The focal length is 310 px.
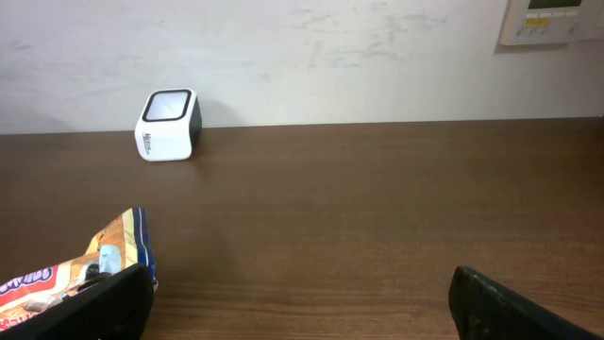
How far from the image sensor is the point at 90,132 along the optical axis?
2.128 ft

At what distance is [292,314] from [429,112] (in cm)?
49.3

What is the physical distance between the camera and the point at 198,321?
10.53 inches

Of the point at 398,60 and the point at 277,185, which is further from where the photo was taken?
the point at 398,60

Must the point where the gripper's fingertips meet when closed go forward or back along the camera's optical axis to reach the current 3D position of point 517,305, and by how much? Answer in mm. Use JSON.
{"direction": "back", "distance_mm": 27}

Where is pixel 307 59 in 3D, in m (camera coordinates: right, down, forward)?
(0.015, -0.200, 0.563)

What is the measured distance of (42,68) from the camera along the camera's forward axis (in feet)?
1.928

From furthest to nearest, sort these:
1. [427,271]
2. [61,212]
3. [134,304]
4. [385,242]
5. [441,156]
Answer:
1. [441,156]
2. [61,212]
3. [385,242]
4. [427,271]
5. [134,304]

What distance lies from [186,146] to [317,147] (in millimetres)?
224

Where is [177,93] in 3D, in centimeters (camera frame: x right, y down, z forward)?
(-22.0, -13.6, 55.4)

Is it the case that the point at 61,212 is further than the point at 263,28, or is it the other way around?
the point at 263,28

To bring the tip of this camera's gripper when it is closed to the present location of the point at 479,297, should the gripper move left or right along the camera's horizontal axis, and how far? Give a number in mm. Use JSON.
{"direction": "right", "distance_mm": 47}

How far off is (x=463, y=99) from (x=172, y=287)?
589 mm

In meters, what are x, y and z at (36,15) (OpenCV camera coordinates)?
(-0.467, -0.272, 0.539)

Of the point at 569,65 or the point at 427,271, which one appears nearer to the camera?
the point at 427,271

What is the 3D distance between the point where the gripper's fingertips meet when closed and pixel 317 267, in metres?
0.231

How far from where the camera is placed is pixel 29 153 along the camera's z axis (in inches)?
22.60

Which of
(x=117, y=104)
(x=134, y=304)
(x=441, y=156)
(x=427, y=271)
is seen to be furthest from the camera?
(x=117, y=104)

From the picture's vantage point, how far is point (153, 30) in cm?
54.5

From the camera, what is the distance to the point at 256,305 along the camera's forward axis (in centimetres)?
27.9

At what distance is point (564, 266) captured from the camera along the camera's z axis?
0.305 metres

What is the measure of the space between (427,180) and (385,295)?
21.6 cm

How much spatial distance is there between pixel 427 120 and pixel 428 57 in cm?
12.7

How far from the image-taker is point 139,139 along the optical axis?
0.502 metres

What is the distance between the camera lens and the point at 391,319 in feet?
0.864

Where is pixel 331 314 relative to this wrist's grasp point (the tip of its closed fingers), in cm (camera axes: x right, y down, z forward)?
(2.9, 9.4, 17.6)

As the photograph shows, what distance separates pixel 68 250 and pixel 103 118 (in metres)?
0.381
